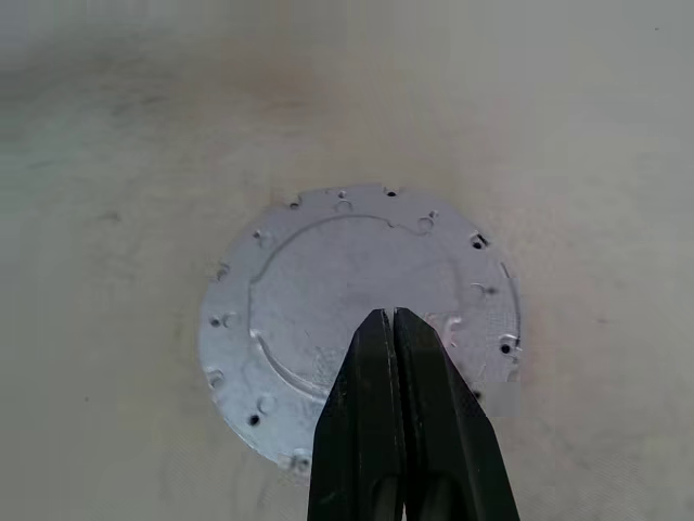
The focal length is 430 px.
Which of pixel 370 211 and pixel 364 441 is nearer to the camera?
pixel 364 441

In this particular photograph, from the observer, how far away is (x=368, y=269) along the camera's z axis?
122 millimetres

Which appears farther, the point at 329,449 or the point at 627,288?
the point at 627,288

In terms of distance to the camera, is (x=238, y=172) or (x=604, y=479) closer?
(x=604, y=479)

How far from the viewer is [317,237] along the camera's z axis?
0.128m

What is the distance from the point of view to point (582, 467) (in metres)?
0.134

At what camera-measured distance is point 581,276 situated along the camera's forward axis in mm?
163

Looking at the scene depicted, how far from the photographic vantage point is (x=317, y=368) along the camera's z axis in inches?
4.16

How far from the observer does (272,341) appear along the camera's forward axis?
0.113 m

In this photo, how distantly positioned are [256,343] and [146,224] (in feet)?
0.375

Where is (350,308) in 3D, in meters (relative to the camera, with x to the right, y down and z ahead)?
(0.002, 0.014, 0.117)

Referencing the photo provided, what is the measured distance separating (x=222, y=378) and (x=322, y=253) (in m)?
0.044

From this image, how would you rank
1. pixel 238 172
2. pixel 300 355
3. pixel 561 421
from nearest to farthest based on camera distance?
1. pixel 300 355
2. pixel 561 421
3. pixel 238 172

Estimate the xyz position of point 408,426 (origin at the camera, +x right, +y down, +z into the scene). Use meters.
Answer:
(0.010, 0.026, 0.066)

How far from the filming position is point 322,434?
2.60 inches

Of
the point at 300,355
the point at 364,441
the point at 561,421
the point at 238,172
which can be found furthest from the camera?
the point at 238,172

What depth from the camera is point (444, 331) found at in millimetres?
111

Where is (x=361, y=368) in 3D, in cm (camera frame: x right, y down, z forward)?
(0.3, 1.9, 7.4)

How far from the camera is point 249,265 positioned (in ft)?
0.404

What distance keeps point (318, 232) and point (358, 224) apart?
13mm

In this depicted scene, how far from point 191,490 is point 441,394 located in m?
0.111

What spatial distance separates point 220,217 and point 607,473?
0.570 feet
